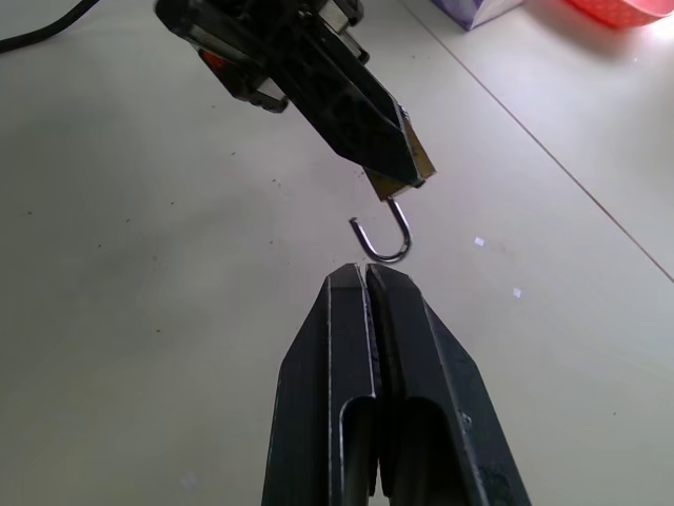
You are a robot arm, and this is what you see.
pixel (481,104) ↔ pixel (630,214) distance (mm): 132
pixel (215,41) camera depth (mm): 141
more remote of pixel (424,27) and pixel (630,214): pixel (424,27)
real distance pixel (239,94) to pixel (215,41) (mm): 23
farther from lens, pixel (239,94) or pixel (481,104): pixel (481,104)
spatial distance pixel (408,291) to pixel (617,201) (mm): 291
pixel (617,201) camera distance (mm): 294
